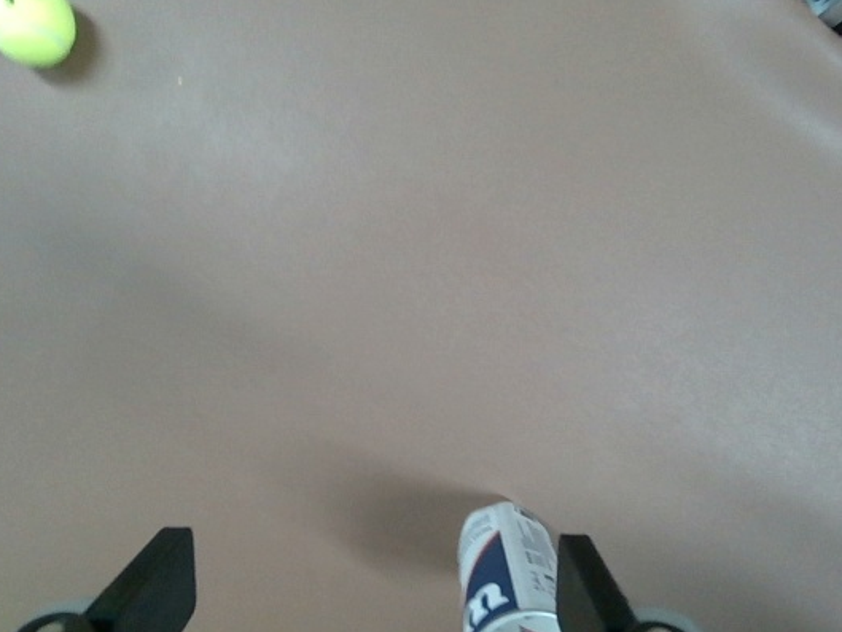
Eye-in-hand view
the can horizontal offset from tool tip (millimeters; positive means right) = 58
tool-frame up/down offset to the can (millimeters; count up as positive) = -115
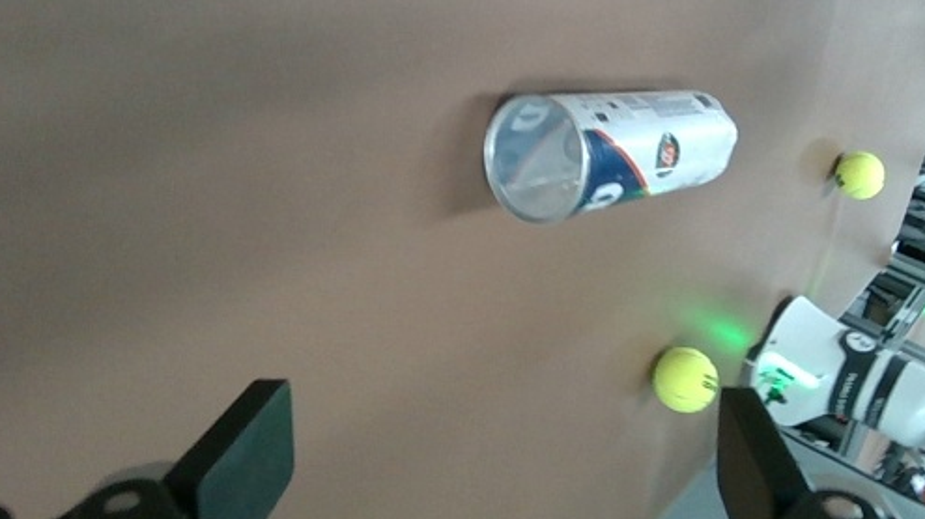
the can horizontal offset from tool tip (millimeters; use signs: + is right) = 18
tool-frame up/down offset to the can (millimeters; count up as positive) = 40
